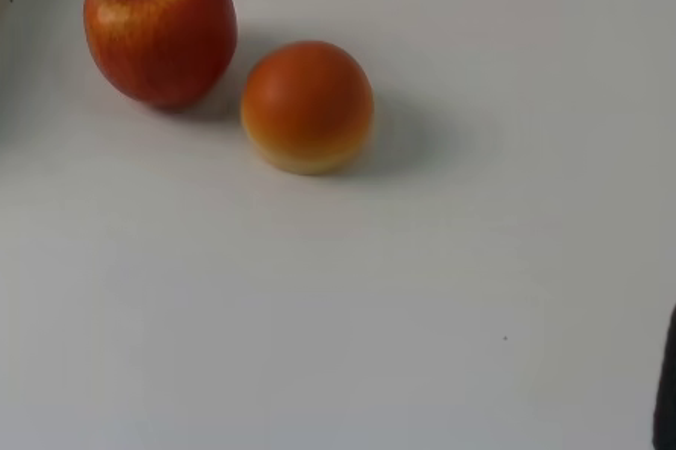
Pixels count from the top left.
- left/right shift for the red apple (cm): 5 to the left
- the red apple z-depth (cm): 45
